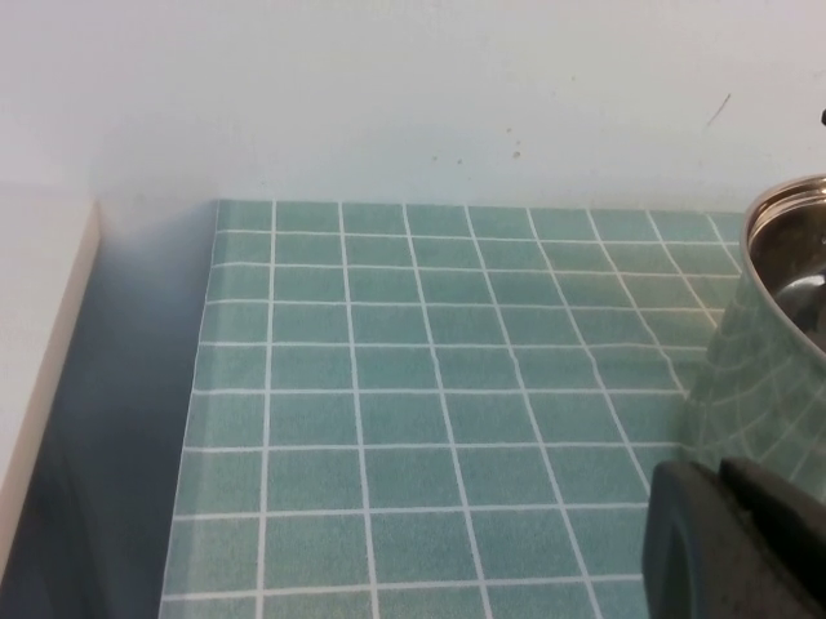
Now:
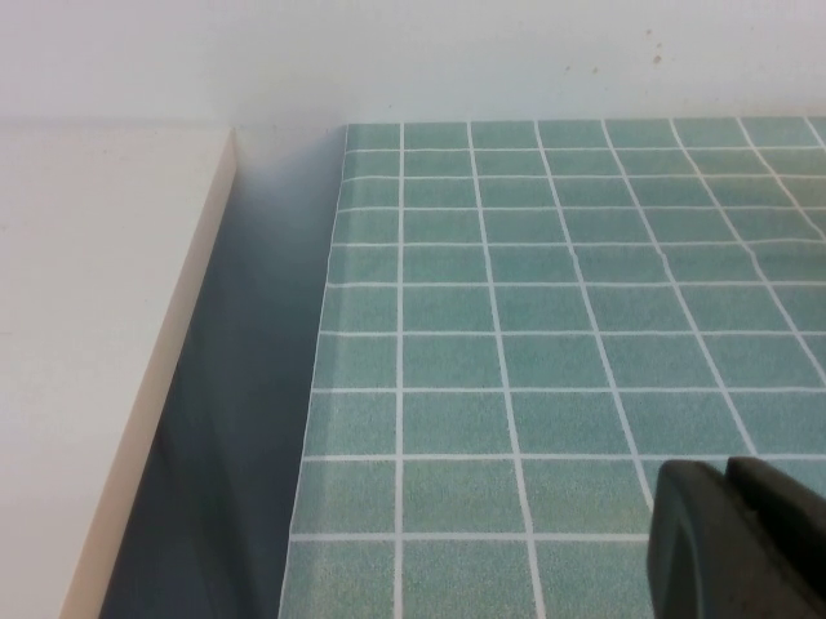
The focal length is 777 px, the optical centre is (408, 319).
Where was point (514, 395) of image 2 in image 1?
[373, 517]
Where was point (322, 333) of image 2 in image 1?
[186, 449]
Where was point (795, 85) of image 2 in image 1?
[638, 183]
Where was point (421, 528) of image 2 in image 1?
out of view
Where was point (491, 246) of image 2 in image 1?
[357, 347]
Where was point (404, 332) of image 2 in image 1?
[270, 446]
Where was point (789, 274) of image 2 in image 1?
[624, 380]
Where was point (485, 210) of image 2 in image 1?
[354, 305]
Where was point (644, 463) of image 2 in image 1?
[489, 589]
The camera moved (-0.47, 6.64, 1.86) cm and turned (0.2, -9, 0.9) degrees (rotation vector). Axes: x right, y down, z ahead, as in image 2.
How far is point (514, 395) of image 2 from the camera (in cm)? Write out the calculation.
Match in image 1: (373, 517)
Lens distortion: small
Without the rotation = (373, 517) rotated by (-0.2, 9, -0.9) degrees = (499, 521)
Disparity in y = 521 - 395 = 126 px
Pixels from centre = 521 - 319 = 202 px
Depth = (focal length * move down - pixels from centre * move ahead) / disparity = (777 * 6.64 - 202 * 1.86) / 126 = (5159.28 - 375.72) / 126 = 4783.56 / 126 = 38.0 cm
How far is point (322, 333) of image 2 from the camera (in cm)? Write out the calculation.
Match in image 1: (186, 449)
Lens distortion: small
Without the rotation = (186, 449) rotated by (-0.2, 9, -0.9) degrees = (315, 450)
Disparity in y = 450 - 333 = 117 px
Pixels from centre = 450 - 319 = 131 px
Depth = (focal length * move down - pixels from centre * move ahead) / disparity = (777 * 6.64 - 131 * 1.86) / 117 = (5159.28 - 243.66) / 117 = 4915.62 / 117 = 42.0 cm
